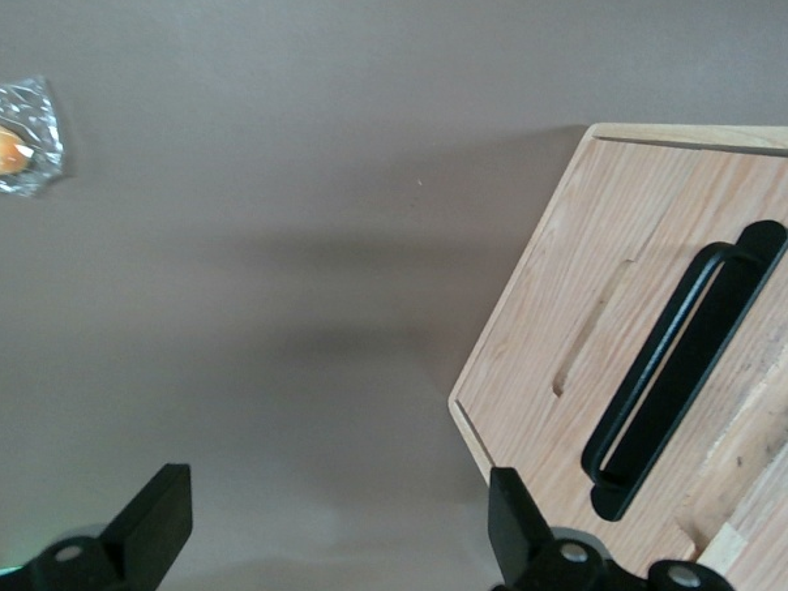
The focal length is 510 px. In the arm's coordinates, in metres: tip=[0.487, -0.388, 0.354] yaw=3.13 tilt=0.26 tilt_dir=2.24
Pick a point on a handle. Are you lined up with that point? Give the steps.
Handle: pixel (723, 282)
Going straight down, the gripper lands at: (298, 211)
Gap right in the image: about 0.243 m
Gap up in the image: about 0.001 m
Image right, in the arm's axes = (cos(yaw), sin(yaw)) = (cos(3.13), sin(3.13)) = (-1.000, 0.012)
Image up, in the arm's axes = (-sin(yaw), cos(yaw)) = (-0.012, -1.000)
Move = gap right * image right + gap up * image up = 0.243 * (-1.000, 0.012) + 0.001 * (-0.012, -1.000) = (-0.243, 0.002) m
New position = tip + move = (0.487, -0.388) + (-0.243, 0.002) = (0.244, -0.386) m
Distance to move = sqrt((-0.243)^2 + 0.002^2) = 0.243 m
Lined up (within 0.02 m)? 0.243 >= 0.02, so no
